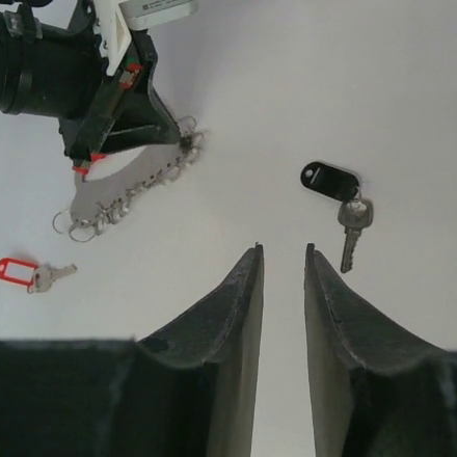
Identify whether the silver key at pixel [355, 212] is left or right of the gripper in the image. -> Right
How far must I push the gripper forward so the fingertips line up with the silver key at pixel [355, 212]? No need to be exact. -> 12 cm
